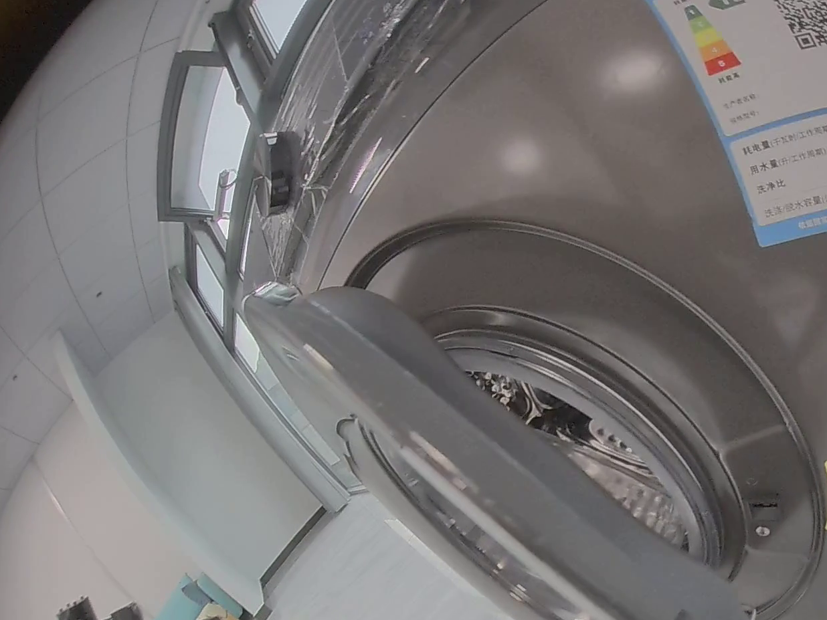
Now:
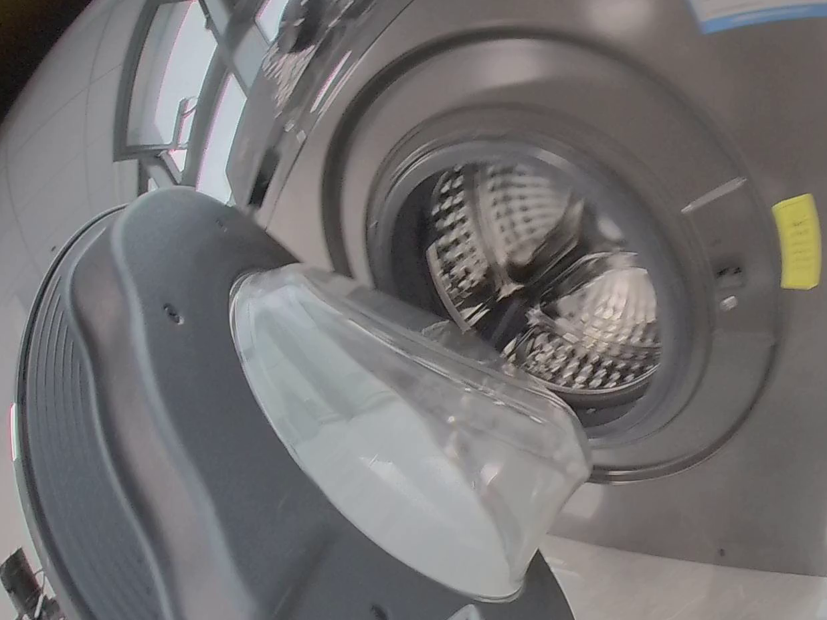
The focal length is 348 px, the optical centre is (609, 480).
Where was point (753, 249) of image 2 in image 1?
[793, 488]
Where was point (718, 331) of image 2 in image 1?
[750, 550]
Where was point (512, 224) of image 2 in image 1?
hidden
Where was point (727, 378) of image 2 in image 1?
[759, 583]
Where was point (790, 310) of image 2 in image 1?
out of view
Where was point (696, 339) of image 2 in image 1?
[728, 552]
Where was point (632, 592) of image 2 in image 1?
out of view
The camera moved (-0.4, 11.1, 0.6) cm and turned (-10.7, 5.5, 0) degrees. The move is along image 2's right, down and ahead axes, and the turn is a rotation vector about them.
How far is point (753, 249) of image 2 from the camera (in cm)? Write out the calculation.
Same point in image 1: (793, 488)
Lens distortion: too large to triangulate
Depth by eye ≈ 17.5 cm
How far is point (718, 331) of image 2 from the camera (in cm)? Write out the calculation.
Same point in image 1: (750, 550)
Lens distortion: too large to triangulate
Depth by eye ≈ 23.2 cm
